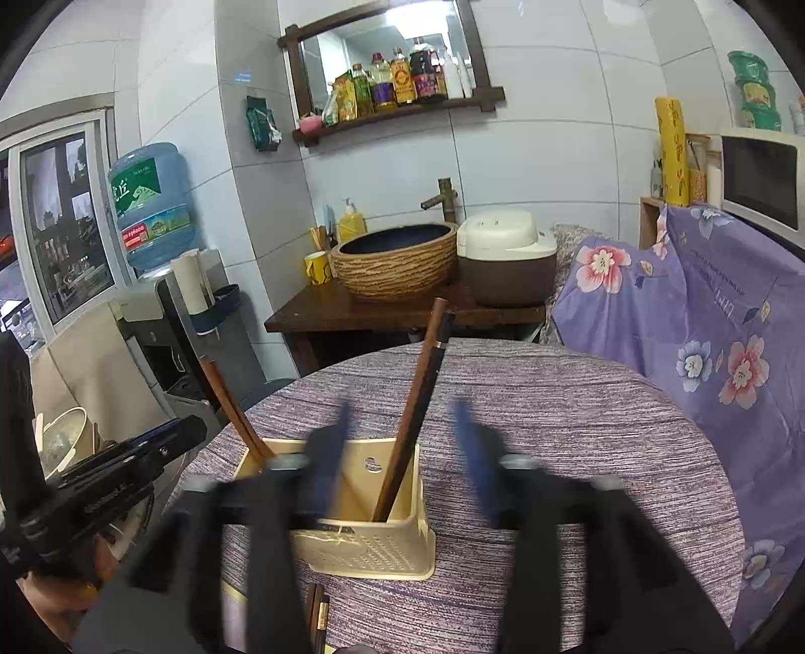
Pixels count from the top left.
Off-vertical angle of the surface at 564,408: 90°
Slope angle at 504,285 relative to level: 78°
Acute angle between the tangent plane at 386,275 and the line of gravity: 7°
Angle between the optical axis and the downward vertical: 62°
